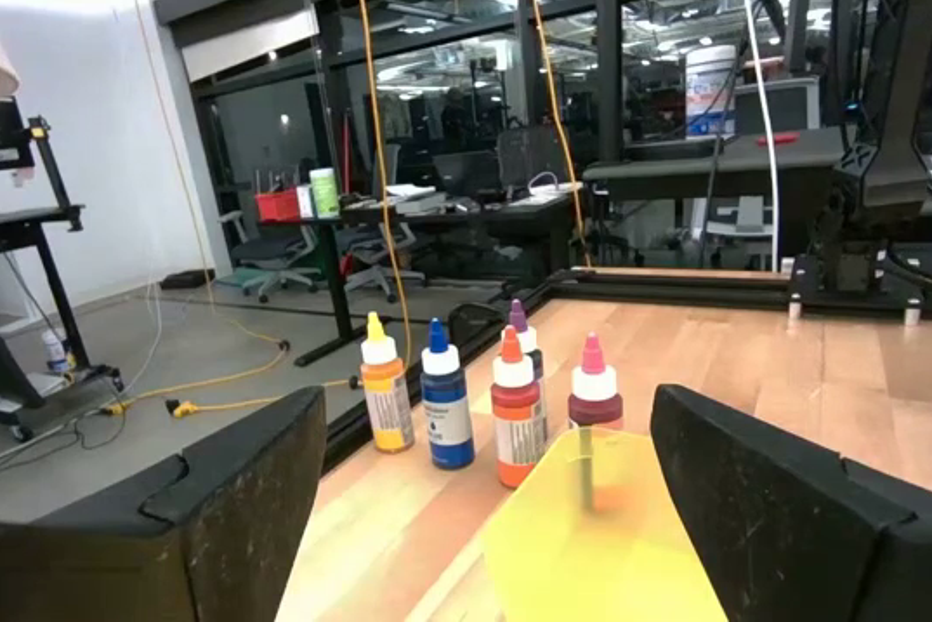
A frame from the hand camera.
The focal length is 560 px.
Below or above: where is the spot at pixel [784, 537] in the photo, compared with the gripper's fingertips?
below
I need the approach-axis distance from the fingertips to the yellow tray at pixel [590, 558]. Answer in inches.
7.0 in
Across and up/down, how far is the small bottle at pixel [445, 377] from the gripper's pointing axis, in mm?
left: 10 mm and down: 139 mm
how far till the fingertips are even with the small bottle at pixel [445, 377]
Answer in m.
0.297 m
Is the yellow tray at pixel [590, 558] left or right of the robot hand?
right
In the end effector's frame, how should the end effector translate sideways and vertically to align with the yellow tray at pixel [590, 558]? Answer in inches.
right: 3.2 in and down: 8.0 in
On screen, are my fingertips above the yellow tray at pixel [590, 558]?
yes
